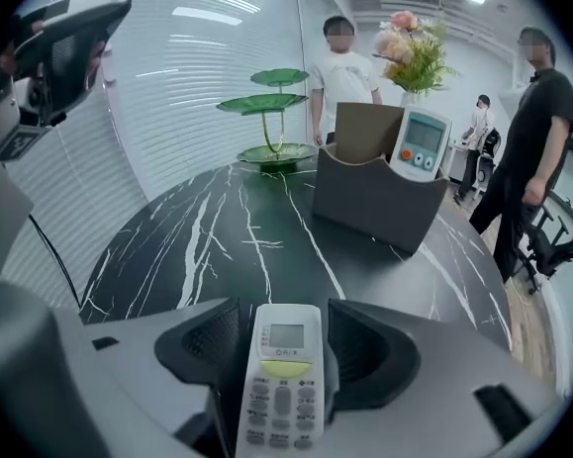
Weighing the container at (x=369, y=208) against the spot at pixel (x=305, y=131) for camera distance, the nearer is the container at (x=369, y=208).
In camera coordinates, the spot at pixel (x=312, y=208) has a depth of 9.4 inches.
Looking through the camera, the spot at pixel (x=340, y=172) is about 7.1 inches away.
Measured point to point, the spot at pixel (x=305, y=131) and the container at (x=369, y=208) are 44.1 inches apart.
Comparing how far the spot at pixel (x=171, y=283) and the spot at pixel (x=228, y=231) are from the camera, the farther is the spot at pixel (x=228, y=231).
Along the camera's viewing axis, the spot at pixel (x=286, y=267) is 6.6 inches out.
